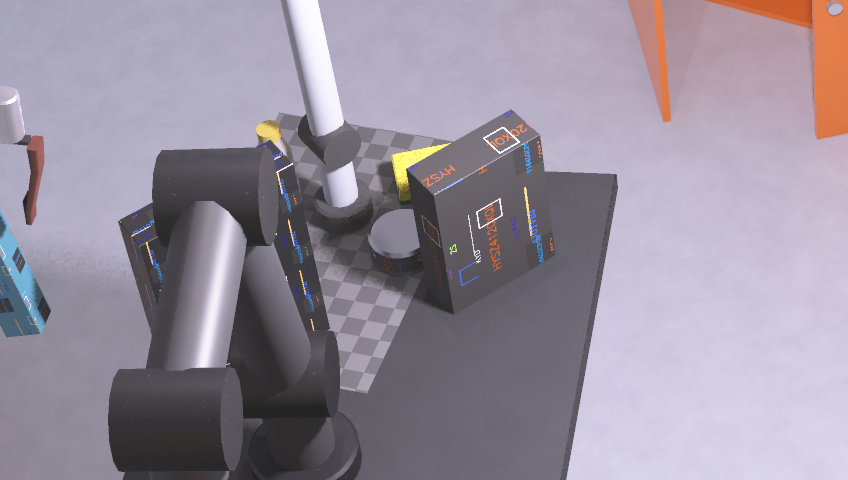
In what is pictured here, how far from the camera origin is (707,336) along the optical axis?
14.261 ft

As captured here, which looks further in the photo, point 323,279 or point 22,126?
point 323,279

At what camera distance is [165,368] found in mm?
2488

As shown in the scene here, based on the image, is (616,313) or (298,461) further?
(616,313)

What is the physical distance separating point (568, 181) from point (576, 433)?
0.969 metres

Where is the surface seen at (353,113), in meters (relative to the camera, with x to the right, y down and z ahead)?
(-0.129, -0.232, 4.826)

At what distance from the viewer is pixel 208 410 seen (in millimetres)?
2444

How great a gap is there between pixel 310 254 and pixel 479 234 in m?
0.205

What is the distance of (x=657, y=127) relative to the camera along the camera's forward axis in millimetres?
4703

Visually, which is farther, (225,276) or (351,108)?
(351,108)

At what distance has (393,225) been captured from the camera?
129.34 inches

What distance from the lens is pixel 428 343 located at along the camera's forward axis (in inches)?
125.56

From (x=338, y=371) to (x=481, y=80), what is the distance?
1.911 meters

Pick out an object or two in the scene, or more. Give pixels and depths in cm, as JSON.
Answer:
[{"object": "box", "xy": [482, 211], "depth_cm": 313.5}]

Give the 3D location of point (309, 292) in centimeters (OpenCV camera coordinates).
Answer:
(-13.8, 6.3, 316.5)

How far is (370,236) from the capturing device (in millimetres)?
3278

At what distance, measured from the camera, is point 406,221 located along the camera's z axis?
10.785 ft

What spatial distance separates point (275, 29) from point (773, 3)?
0.941m
